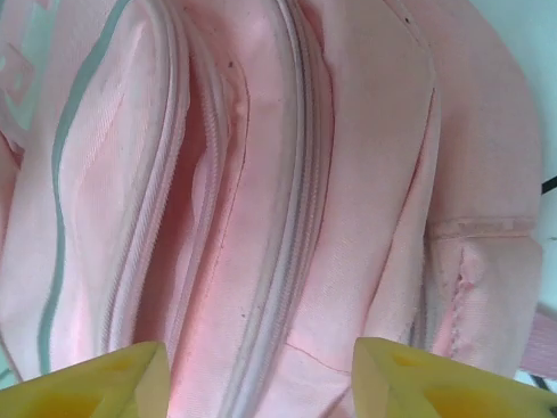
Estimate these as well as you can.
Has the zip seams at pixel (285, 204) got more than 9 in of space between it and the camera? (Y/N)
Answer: N
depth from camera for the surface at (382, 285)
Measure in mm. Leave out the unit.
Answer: 153
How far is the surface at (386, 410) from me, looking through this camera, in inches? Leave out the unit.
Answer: 2.9
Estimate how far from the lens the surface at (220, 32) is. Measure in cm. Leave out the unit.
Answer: 15.0
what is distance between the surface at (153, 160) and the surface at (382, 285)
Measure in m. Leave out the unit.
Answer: 0.085
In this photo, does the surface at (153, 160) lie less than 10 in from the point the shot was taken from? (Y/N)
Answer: Y
